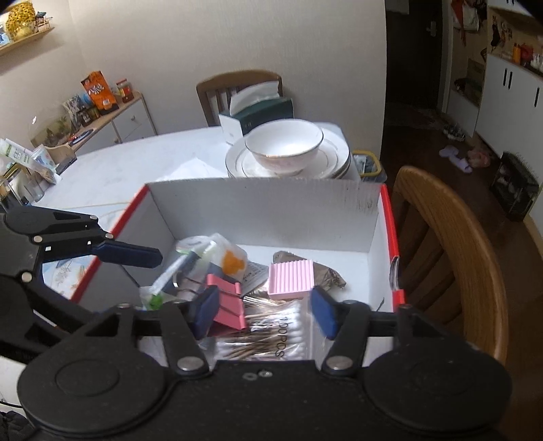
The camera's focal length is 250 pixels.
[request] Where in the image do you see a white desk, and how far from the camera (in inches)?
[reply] (135, 159), 23.6 inches
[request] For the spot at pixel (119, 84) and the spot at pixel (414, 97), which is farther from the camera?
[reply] The spot at pixel (414, 97).
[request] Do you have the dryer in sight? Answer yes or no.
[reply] No.
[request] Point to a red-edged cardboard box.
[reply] (258, 200)
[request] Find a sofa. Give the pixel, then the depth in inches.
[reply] Not visible.
